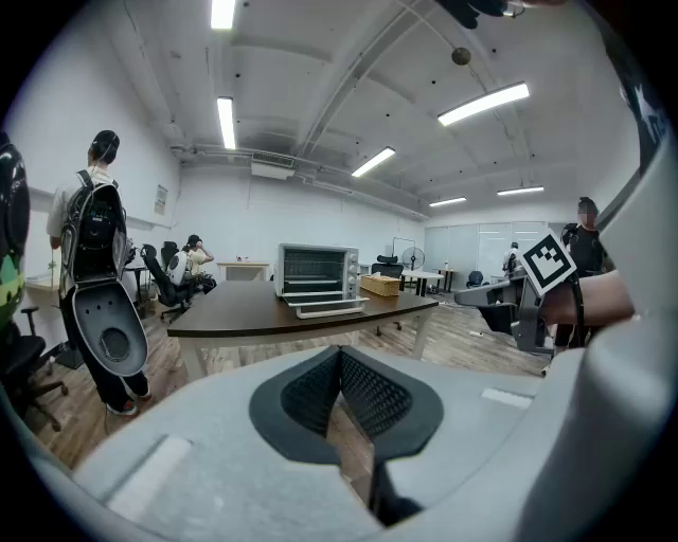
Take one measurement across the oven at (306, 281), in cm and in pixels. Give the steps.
True size ≈ 43.3 cm
Opposite edges: (274, 281), (358, 281)
Size in the image = 358 - 274 = 84 px
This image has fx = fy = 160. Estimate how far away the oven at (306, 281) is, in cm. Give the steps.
Distance = focal length * true size / size in the image = 160 * 43.3 / 84 = 82.5 cm
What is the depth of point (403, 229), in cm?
578.3
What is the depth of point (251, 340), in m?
0.428
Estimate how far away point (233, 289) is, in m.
0.837
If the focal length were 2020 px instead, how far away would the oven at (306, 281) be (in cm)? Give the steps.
Distance = focal length * true size / size in the image = 2020 * 43.3 / 84 = 1041.3 cm
